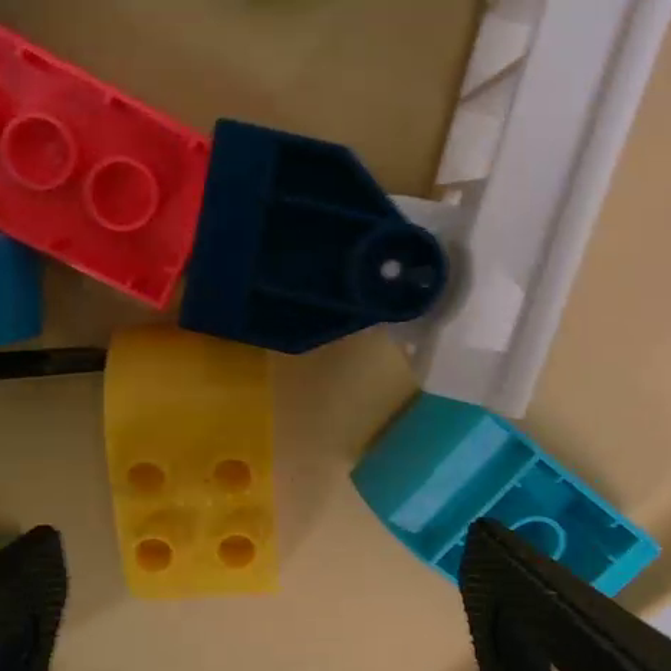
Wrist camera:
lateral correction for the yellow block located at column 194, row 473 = Left.
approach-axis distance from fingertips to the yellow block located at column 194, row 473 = 0.016 meters.
